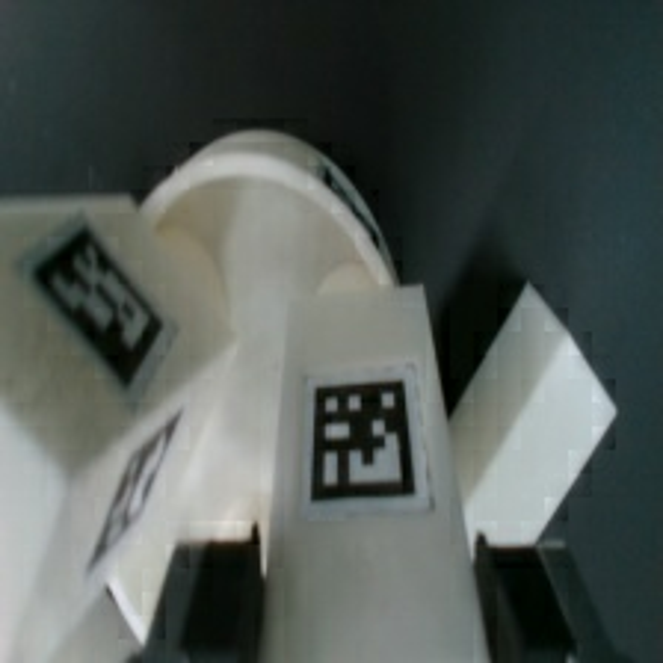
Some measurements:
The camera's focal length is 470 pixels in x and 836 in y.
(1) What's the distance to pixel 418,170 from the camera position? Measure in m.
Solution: Estimated at 0.151 m.
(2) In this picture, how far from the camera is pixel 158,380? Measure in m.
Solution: It's 0.100 m away.
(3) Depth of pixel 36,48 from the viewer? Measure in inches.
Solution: About 5.8 in.
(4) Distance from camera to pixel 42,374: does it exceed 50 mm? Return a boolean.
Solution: true
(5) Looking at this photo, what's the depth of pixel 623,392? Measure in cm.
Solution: It's 16.3 cm away.
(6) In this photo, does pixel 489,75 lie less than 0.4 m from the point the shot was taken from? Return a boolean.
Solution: true
